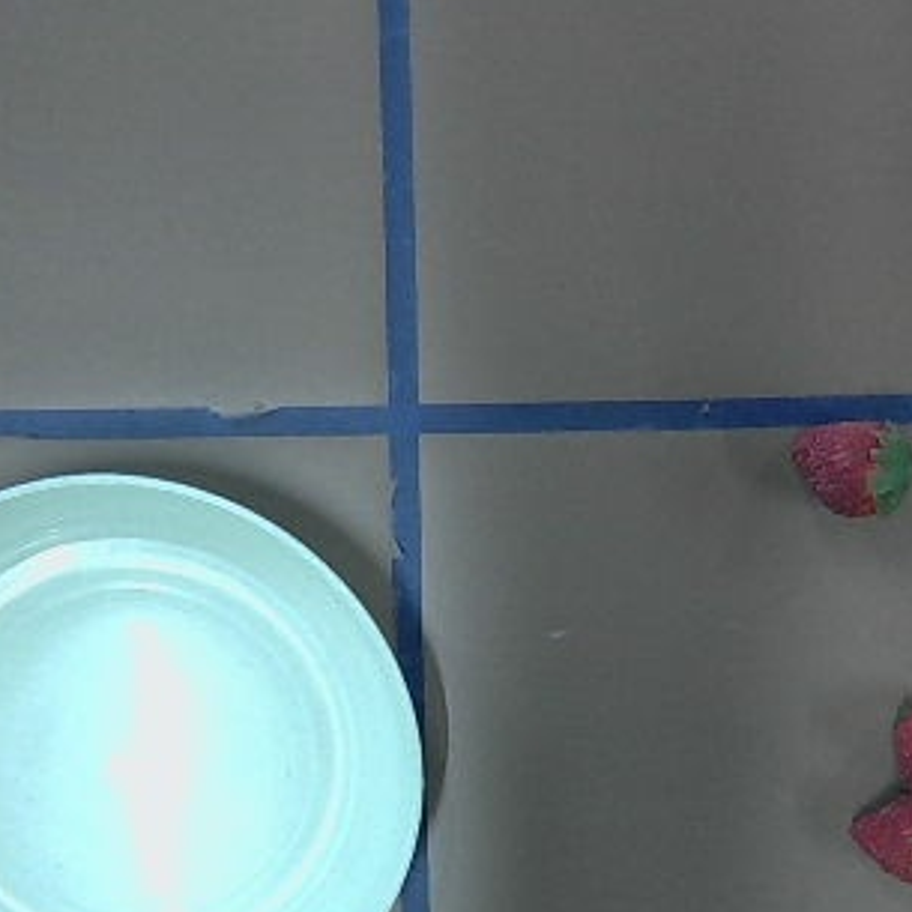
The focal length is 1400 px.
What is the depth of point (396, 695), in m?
0.46
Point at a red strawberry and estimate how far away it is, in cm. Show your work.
Location: (856, 464)
Endpoints: (853, 423), (853, 515)
Size in pixels = 515 - 423 = 92 px
Actual size: about 2.9 cm
Depth = focal length * actual size / size in pixels = 1400 * 2.9 / 92 = 44.1 cm
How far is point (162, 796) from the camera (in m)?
0.48
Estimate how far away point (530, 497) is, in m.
0.47
